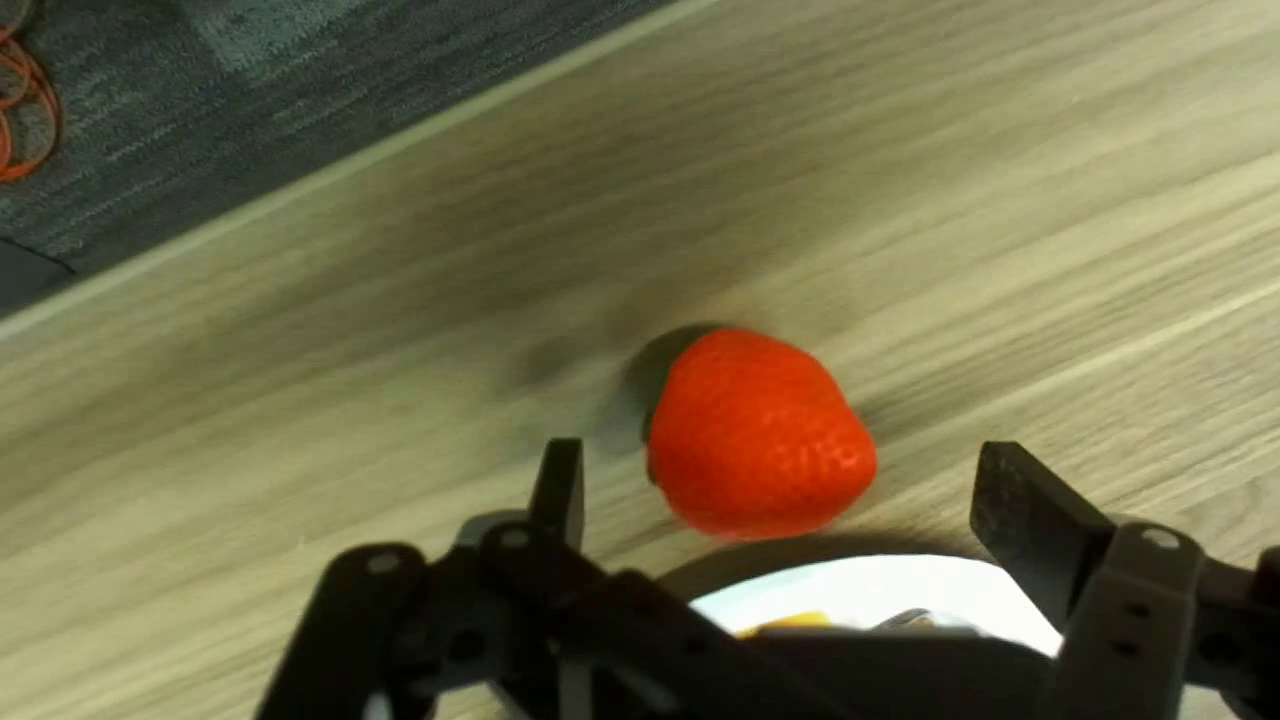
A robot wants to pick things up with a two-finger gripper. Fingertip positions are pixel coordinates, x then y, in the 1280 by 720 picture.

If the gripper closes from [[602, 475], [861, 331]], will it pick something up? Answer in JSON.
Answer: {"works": true}

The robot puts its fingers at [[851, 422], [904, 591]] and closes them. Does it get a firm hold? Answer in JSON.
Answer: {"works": false, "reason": "finger_hits_object"}

